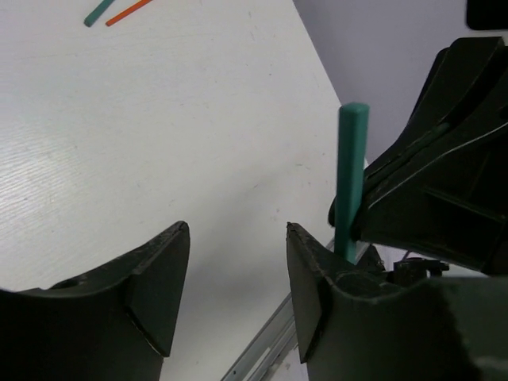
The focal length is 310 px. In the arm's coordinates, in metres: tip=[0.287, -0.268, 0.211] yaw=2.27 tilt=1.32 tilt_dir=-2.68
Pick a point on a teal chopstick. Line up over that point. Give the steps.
Teal chopstick: at (353, 114)
Spot straight below the gripper: (236, 228)
Error right in the image: about -0.023 m (measured parallel to the ground, though from here the point appears right of the landing spot)
Error up in the image: about 0.015 m
Image right, in the arm's axes = (cos(yaw), sin(yaw)) = (cos(2.27), sin(2.27)) = (-0.644, 0.765)
Image up, in the arm's axes = (-sin(yaw), cos(yaw)) = (-0.765, -0.644)
Move = error right * image right + error up * image up = -0.023 * (-0.644, 0.765) + 0.015 * (-0.765, -0.644) = (0.003, -0.027) m
New position = tip + move = (0.287, -0.268) + (0.003, -0.027) = (0.290, -0.295) m
Distance to move = sqrt(0.003^2 + (-0.027)^2) = 0.027 m
Already lined up (within 0.02 m)? 0.027 >= 0.02, so no
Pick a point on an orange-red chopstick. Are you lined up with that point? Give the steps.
Orange-red chopstick: at (108, 23)
Spot straight below the gripper: (236, 228)
Error right in the image: about -0.037 m
Error up in the image: about 0.261 m
Image right, in the arm's axes = (cos(yaw), sin(yaw)) = (cos(2.27), sin(2.27)) = (-0.644, 0.765)
Image up, in the arm's axes = (-sin(yaw), cos(yaw)) = (-0.765, -0.644)
Move = error right * image right + error up * image up = -0.037 * (-0.644, 0.765) + 0.261 * (-0.765, -0.644) = (-0.176, -0.196) m
New position = tip + move = (0.287, -0.268) + (-0.176, -0.196) = (0.111, -0.464) m
Distance to move = sqrt((-0.176)^2 + (-0.196)^2) = 0.263 m
Lined up (within 0.02 m)? 0.263 >= 0.02, so no
